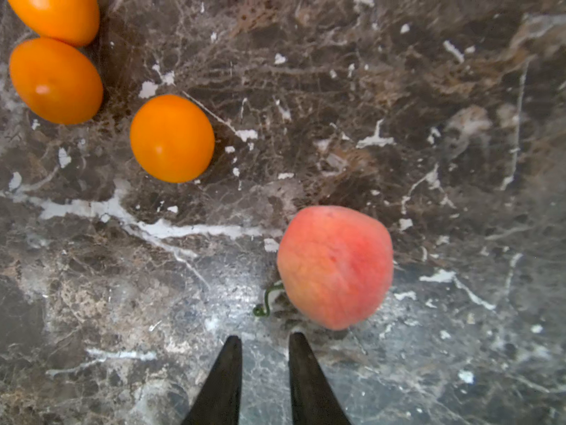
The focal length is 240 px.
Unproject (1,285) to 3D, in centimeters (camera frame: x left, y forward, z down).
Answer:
(18.2, 14.0, 4.4)

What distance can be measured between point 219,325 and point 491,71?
159mm

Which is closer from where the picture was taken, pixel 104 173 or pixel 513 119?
pixel 513 119

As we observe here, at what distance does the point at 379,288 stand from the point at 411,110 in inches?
2.82

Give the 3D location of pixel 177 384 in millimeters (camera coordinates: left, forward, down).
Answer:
(61, 131, 91)

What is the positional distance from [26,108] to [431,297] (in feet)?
0.759

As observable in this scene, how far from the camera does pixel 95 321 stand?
0.133m

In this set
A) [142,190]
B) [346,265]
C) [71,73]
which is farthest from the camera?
[142,190]

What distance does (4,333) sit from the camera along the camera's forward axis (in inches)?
5.64

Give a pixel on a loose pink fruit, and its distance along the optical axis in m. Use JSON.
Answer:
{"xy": [335, 266], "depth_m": 0.072}

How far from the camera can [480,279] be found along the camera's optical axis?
0.353 feet

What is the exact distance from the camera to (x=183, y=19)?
11.0 cm

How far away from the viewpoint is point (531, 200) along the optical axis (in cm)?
10.3

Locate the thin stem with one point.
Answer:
(265, 307)

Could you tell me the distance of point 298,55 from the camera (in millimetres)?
107

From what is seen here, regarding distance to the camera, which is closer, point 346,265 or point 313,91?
point 346,265

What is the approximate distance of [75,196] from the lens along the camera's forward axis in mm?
127

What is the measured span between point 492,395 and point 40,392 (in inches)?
10.05

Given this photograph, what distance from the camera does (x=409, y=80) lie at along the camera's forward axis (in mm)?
103
